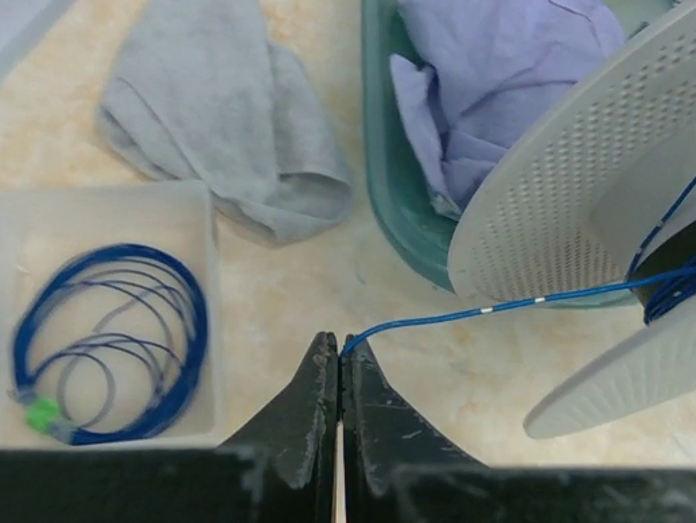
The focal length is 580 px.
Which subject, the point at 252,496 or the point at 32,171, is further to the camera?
the point at 32,171

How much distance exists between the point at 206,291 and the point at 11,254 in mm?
143

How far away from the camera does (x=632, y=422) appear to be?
416 mm

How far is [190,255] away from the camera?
1.413 ft

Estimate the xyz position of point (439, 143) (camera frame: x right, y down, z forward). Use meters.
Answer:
(0.071, -0.092, 0.459)

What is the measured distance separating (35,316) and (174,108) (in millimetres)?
178

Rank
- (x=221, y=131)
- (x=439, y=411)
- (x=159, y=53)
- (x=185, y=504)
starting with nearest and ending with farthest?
(x=185, y=504) → (x=439, y=411) → (x=221, y=131) → (x=159, y=53)

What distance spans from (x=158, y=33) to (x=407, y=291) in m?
0.310

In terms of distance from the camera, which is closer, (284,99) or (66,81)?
(284,99)

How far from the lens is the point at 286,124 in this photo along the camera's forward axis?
450mm

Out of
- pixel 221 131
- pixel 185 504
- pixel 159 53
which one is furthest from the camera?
pixel 159 53

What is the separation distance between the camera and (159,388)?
15.16 inches

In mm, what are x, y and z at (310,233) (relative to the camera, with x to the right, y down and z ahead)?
(-29, -21, 443)

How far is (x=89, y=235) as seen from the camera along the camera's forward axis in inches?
16.87

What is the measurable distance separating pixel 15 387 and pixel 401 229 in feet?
0.886

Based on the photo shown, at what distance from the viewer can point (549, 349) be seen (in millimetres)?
432

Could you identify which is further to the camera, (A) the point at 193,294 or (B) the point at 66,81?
(B) the point at 66,81

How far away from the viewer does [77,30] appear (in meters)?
0.510

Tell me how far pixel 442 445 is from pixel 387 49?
1.404 ft

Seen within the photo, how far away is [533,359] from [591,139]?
0.284 meters

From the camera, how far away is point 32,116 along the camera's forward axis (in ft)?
1.544

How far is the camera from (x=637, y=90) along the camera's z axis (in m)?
0.160

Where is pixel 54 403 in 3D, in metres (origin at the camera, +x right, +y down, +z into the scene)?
(-0.188, 0.091, 0.365)
